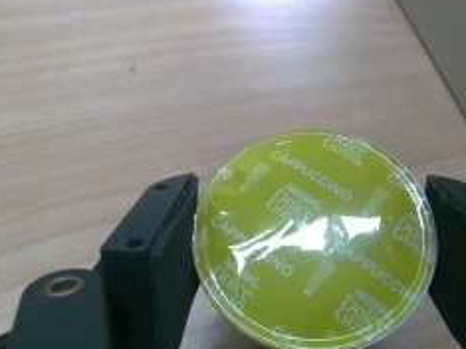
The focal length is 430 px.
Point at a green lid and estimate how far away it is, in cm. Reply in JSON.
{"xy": [314, 236], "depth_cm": 8.7}
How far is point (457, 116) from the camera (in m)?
0.183
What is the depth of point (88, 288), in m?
0.069
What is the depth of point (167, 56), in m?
0.199
